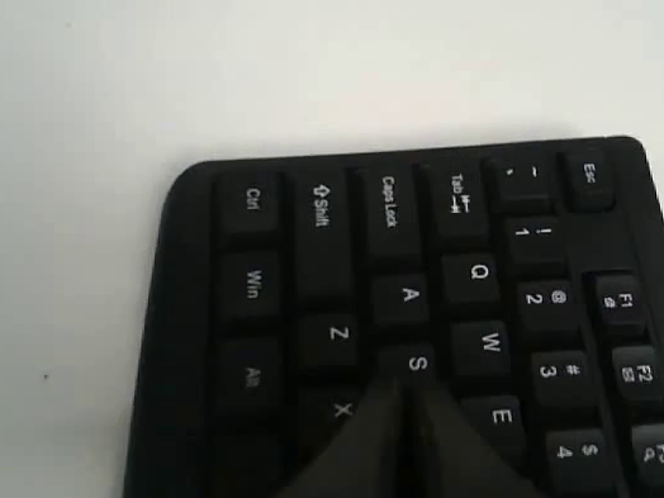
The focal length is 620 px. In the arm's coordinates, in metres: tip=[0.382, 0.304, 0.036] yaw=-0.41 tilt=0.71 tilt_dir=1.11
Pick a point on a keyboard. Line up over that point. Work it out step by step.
Keyboard: at (507, 273)
Spot straight below the gripper: (394, 467)
Error right in the picture ≈ 0.028 m
Error up in the picture ≈ 0.047 m
Picture right, in the arm's axes = (cos(yaw), sin(yaw)) = (cos(-0.41), sin(-0.41)) = (0.917, -0.399)
Picture up, in the arm's axes = (-sin(yaw), cos(yaw)) = (0.399, 0.917)
Move = error right × picture right + error up × picture up = 0.028 × (0.917, -0.399) + 0.047 × (0.399, 0.917) = (0.044, 0.032) m
Target = tip + move = (0.382, 0.304) + (0.044, 0.032) = (0.426, 0.336) m
Distance to move = √(0.044² + 0.032²) = 0.054 m
Lined up before moving (within 0.02 m)? 0.054 ≥ 0.02, so no
